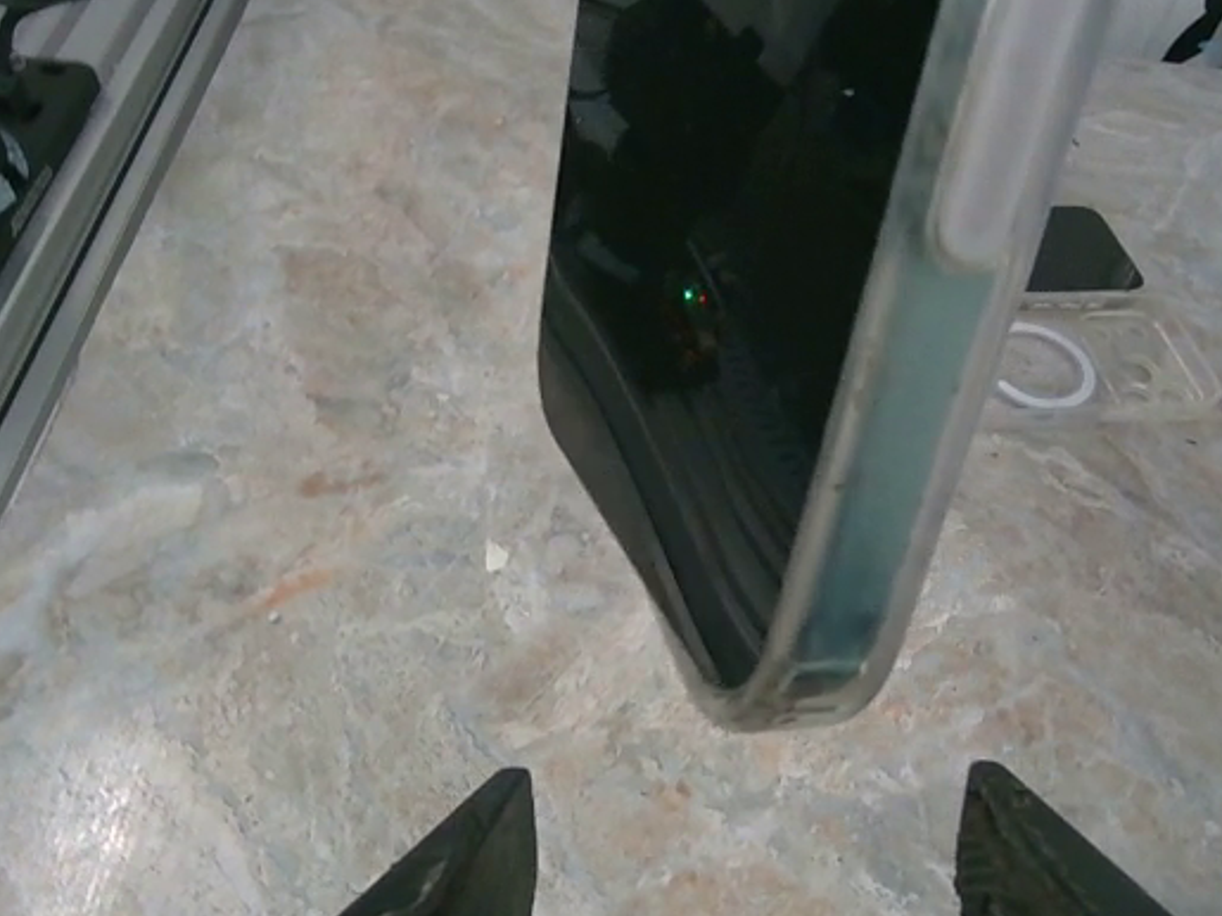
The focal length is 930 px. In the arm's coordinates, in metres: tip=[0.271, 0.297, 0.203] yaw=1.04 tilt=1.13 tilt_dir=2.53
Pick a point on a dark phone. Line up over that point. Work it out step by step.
Dark phone: at (1083, 259)
Going straight down, the gripper lands at: (750, 815)
Offset right in the image: about 0.208 m
Offset up in the image: about 0.351 m
Image right, in the arm's axes = (cos(yaw), sin(yaw)) = (cos(1.04), sin(1.04)) = (0.506, 0.862)
Image up, in the arm's axes = (-sin(yaw), cos(yaw)) = (-0.862, 0.506)
Move = offset right * image right + offset up * image up = 0.208 * (0.506, 0.862) + 0.351 * (-0.862, 0.506) = (-0.197, 0.357) m
Target = tip + move = (0.271, 0.297) + (-0.197, 0.357) = (0.074, 0.654) m
Distance to move = sqrt((-0.197)^2 + 0.357^2) = 0.408 m
Lined up already (within 0.02 m)? 0.408 >= 0.02, so no
